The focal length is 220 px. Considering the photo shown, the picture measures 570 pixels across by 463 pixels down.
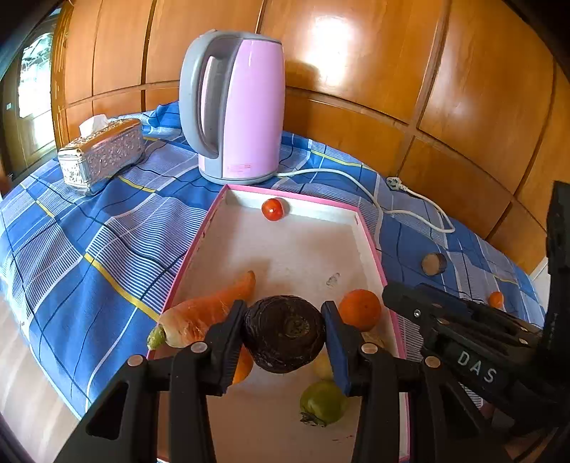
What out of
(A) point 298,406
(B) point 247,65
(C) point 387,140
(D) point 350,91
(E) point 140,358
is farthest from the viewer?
(C) point 387,140

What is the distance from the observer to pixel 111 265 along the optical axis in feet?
0.592

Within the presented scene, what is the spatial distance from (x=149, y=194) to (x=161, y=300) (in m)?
0.205

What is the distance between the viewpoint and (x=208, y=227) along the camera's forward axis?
0.231 m

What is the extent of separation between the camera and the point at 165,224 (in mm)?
241

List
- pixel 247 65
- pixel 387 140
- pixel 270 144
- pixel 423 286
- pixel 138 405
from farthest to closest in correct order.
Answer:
1. pixel 387 140
2. pixel 270 144
3. pixel 247 65
4. pixel 423 286
5. pixel 138 405

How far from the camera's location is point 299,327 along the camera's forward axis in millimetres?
98

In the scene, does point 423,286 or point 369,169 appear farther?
point 369,169

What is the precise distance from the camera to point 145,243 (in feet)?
0.713

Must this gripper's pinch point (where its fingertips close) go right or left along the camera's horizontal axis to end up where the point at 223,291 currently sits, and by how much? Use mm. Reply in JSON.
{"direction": "left", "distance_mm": 47}

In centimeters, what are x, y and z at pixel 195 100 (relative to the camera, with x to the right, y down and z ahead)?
(-10.0, -16.8, 19.5)

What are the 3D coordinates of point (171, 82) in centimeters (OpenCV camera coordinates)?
(-32.0, -47.6, 43.5)

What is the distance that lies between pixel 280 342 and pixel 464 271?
0.400m

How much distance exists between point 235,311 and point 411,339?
196mm

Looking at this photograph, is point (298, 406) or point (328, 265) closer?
point (298, 406)

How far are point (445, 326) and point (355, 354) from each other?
0.041 meters

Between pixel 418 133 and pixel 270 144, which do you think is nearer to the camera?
pixel 270 144

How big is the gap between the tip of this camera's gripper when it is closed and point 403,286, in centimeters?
8.3

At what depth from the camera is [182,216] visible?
0.859 ft

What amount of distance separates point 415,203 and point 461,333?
42.9cm

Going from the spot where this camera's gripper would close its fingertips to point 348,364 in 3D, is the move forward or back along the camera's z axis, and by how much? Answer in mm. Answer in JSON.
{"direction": "back", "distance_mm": 61}

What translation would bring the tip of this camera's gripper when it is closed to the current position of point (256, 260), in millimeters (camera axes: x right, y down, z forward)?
(-27, -21, 97)

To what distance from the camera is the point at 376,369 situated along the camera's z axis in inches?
2.49

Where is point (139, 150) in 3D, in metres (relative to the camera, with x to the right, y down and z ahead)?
(-0.303, -0.205, 0.355)

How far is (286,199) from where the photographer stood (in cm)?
29.1

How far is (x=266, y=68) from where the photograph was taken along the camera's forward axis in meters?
0.224
